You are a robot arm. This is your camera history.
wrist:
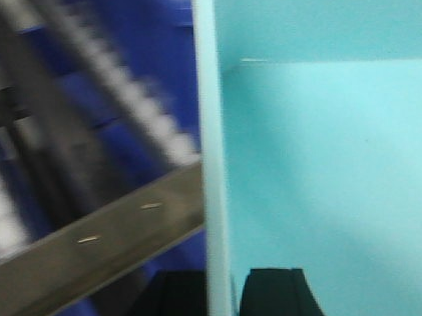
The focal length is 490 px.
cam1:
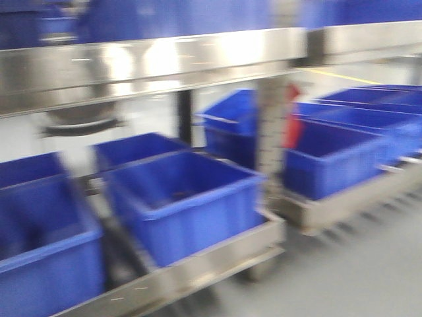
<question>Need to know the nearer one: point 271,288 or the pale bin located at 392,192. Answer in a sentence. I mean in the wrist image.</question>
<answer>Between point 271,288 and the pale bin located at 392,192, the one that comes first in depth is point 271,288.</answer>
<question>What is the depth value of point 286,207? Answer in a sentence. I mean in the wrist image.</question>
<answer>Point 286,207 is at a depth of 18 cm.</answer>
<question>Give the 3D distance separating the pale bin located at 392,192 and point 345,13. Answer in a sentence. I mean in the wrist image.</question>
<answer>Point 345,13 lies at a distance from the pale bin located at 392,192 of about 8 cm.</answer>
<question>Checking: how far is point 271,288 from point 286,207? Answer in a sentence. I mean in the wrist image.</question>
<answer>Measured in 3D, the distance from point 271,288 to point 286,207 is 9 cm.</answer>
